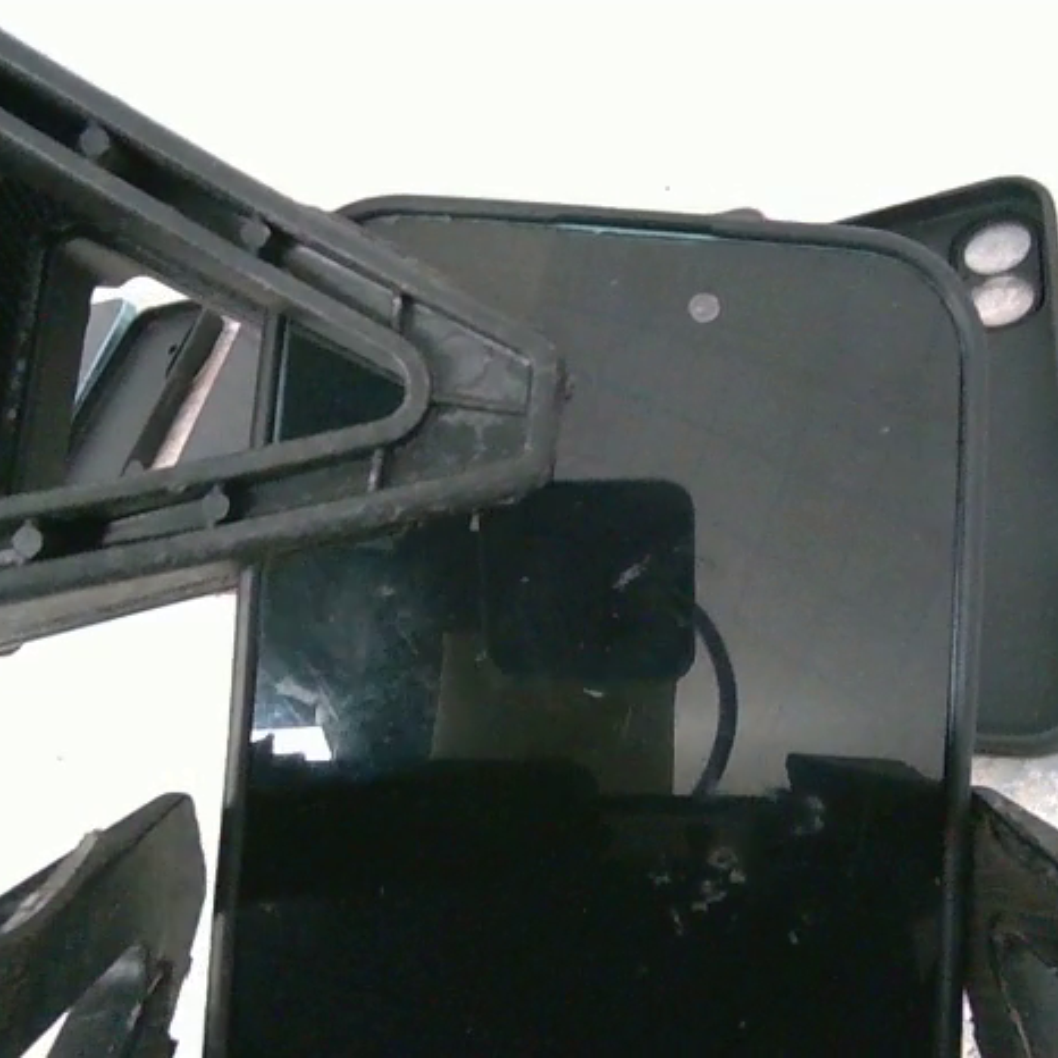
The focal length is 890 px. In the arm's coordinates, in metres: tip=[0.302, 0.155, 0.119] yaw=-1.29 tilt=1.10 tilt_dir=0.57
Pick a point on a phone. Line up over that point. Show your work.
Phone: at (605, 775)
Spot straight below the gripper: (574, 839)
Error right in the picture ~ 0.007 m
Error up in the picture ~ 0.004 m
Picture right, in the arm's axes = (cos(yaw), sin(yaw)) = (cos(-1.29), sin(-1.29)) = (0.277, -0.961)
Picture up, in the arm's axes = (-sin(yaw), cos(yaw)) = (0.961, 0.277)
Move = error right * picture right + error up * picture up = 0.007 * (0.277, -0.961) + 0.004 * (0.961, 0.277) = (0.006, -0.006) m
Target = tip + move = (0.302, 0.155) + (0.006, -0.006) = (0.308, 0.149) m
Length of the move = sqrt(0.006**2 + (-0.006)**2) = 0.008 m
Already lined up (within 0.02 m)? 0.008 < 0.02, so yes
